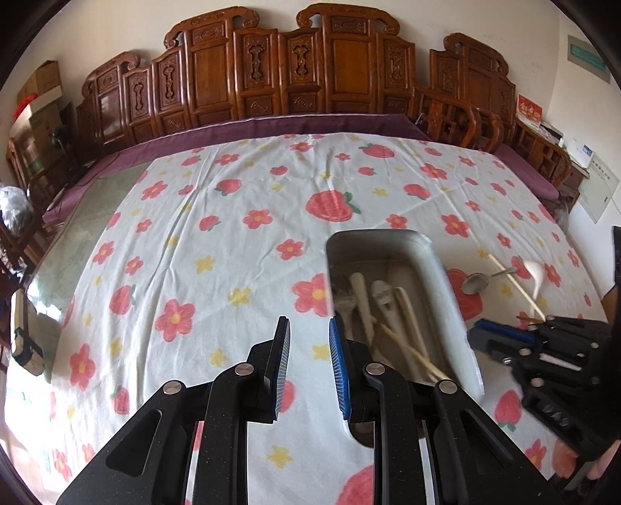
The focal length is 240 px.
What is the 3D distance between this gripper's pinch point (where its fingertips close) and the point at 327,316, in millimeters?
122

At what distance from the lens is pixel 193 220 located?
0.350 meters

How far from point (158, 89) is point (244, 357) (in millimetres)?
1419

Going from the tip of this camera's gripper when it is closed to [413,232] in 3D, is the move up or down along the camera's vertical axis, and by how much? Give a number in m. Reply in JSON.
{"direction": "up", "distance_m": 0.071}

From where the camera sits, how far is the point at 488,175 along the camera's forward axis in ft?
1.534

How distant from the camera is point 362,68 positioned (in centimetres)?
86.5

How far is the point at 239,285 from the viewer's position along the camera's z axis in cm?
27.4

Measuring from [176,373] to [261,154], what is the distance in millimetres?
453

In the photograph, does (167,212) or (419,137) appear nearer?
(167,212)

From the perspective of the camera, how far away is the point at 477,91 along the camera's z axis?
0.857 metres

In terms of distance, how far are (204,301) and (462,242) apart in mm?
372

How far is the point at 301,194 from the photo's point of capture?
1.256ft

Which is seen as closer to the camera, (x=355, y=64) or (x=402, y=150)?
(x=402, y=150)

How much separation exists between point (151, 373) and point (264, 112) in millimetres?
1195

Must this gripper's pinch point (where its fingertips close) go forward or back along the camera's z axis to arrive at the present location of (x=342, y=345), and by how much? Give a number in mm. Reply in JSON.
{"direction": "back", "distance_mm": 35}

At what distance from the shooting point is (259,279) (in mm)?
280

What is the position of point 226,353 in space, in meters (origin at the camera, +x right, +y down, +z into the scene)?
(-0.086, 0.091, 0.222)

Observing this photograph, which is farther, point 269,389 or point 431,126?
point 431,126

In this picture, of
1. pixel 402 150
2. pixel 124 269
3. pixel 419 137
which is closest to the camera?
pixel 124 269

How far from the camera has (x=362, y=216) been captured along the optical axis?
347 millimetres

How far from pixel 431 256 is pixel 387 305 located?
74mm

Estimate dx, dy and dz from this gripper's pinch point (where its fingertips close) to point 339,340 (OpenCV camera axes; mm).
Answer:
(13, -2, -32)

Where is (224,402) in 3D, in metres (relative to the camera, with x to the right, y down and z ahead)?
(-0.027, 0.043, 0.062)

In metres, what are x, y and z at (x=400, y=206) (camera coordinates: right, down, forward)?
(0.148, -0.096, 0.364)

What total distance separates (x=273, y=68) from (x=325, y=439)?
131.4cm

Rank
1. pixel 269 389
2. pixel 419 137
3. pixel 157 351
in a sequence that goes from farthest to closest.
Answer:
1. pixel 419 137
2. pixel 157 351
3. pixel 269 389

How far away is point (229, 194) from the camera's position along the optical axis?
0.388 meters
